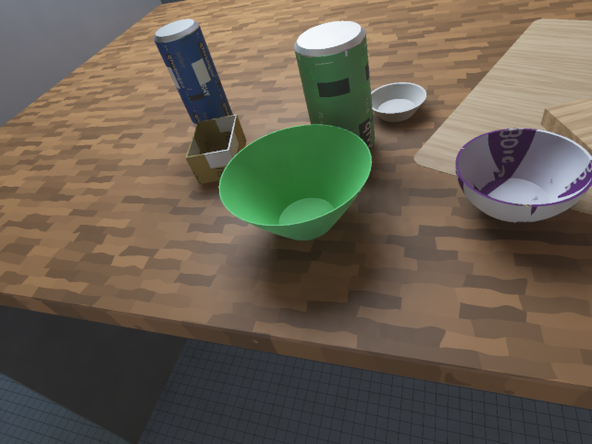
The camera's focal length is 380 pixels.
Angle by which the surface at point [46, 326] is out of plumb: 0 deg
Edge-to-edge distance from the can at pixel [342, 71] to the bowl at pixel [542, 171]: 10.1cm
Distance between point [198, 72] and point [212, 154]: 10.4cm
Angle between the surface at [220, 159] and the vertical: 0 deg
